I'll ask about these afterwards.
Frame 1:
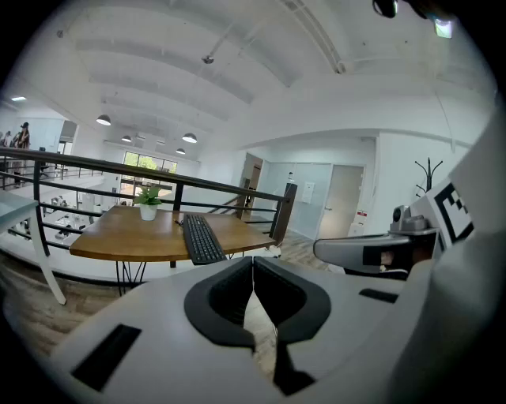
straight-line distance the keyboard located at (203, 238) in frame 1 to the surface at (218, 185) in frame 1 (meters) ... 0.69
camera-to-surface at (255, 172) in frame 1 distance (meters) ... 4.81
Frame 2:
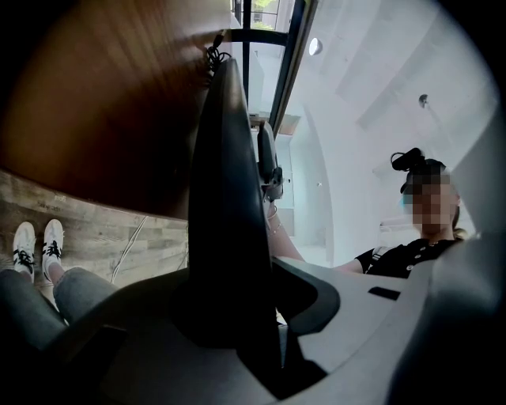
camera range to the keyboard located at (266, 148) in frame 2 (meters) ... 0.18
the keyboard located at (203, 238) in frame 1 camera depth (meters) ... 0.52
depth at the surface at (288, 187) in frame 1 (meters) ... 1.98
